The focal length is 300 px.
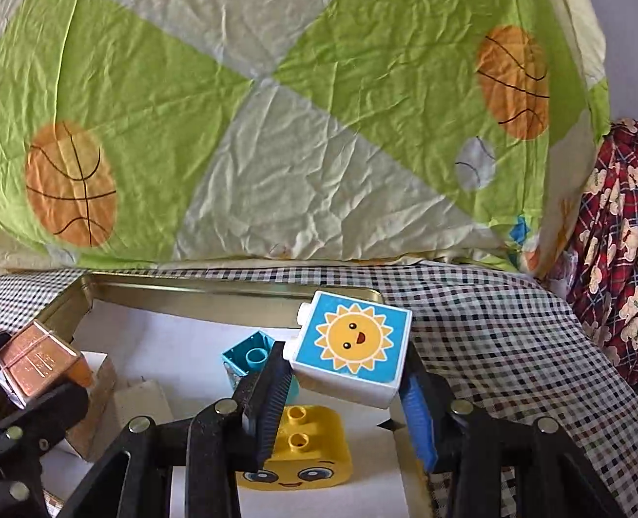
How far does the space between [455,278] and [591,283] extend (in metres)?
0.301

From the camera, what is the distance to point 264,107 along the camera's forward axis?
0.857 ft

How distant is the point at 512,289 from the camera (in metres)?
0.287

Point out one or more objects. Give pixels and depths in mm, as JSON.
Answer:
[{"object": "quilt", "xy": [289, 106], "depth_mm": 264}, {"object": "tin", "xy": [221, 287], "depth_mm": 236}]

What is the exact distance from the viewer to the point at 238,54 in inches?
9.18

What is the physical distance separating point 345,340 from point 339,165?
232 millimetres

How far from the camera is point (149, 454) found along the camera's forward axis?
0.054m

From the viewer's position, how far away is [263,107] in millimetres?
261

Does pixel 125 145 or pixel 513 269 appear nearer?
pixel 125 145

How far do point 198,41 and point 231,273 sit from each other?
25.7cm

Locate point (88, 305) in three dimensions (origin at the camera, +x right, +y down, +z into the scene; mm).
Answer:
(-234, 43, 235)

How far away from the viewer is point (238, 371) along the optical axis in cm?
15.4

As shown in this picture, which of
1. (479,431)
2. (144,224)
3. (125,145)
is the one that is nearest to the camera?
(479,431)

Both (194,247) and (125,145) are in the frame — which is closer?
(125,145)

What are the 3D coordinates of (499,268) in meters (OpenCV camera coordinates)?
(0.250, 0.012, 0.363)

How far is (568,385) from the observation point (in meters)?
0.178

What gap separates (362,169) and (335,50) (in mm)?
131

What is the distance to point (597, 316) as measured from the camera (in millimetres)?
323
